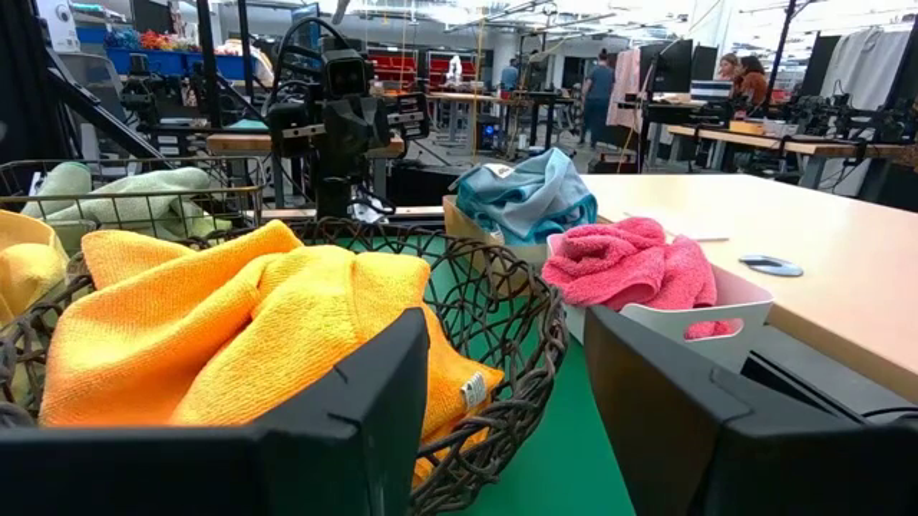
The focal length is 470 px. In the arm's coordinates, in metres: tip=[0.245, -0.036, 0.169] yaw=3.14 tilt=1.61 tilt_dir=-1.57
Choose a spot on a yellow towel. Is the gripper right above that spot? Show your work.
Yellow towel: at (208, 330)
Going straight down, the gripper lands: below the picture
Gap right in the picture ≈ -0.146 m
Gap up in the picture ≈ 0.138 m
Picture right, in the arm's axes = (cos(yaw), sin(yaw)) = (cos(3.14), sin(3.14)) = (-1.000, 0.002)
Picture up, in the arm's axes = (-sin(yaw), cos(yaw)) = (-0.002, -1.000)
Move = gap right · picture right + gap up · picture up = -0.146 · (-1.000, 0.002) + 0.138 · (-0.002, -1.000) = (0.146, -0.138) m
New position = tip + move = (0.245, -0.036) + (0.146, -0.138) = (0.391, -0.174) m
Length of the move = √(0.146² + (-0.138)²) = 0.201 m
Lined up (within 0.02 m)? 0.201 ≥ 0.02, so no
